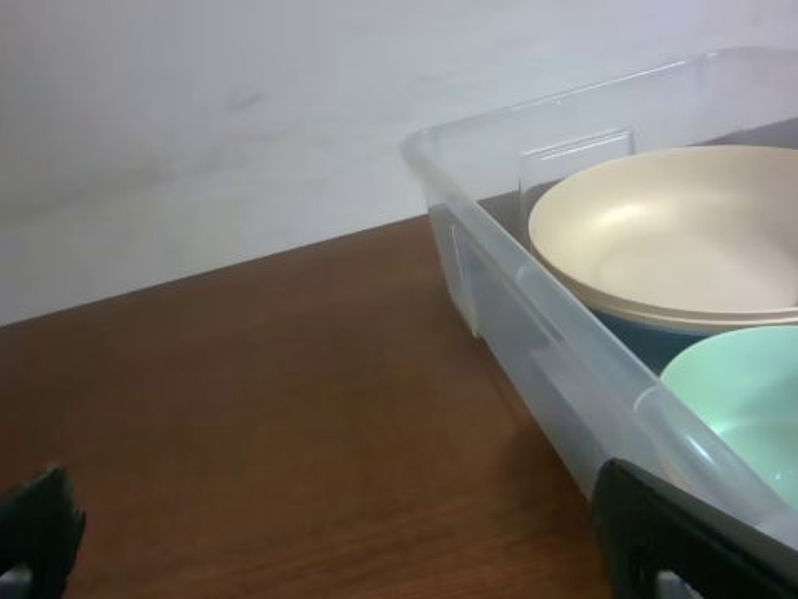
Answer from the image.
sideways move needed to align with the pale green bowl at column 773, row 381? (in m) -> Approximately 0.204 m right.
